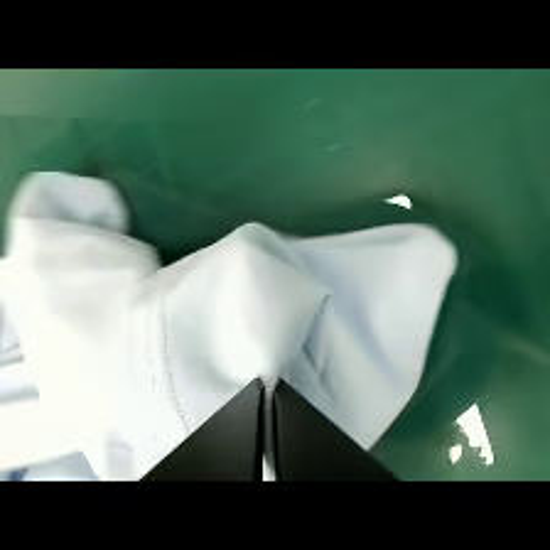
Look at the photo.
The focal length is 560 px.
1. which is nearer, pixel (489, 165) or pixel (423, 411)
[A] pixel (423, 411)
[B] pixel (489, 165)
[B] pixel (489, 165)
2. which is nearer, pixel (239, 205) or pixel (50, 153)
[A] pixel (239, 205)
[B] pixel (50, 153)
[A] pixel (239, 205)
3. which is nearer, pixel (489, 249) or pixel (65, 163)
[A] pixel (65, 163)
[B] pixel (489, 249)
[B] pixel (489, 249)
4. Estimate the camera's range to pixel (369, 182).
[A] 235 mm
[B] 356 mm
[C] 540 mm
[A] 235 mm
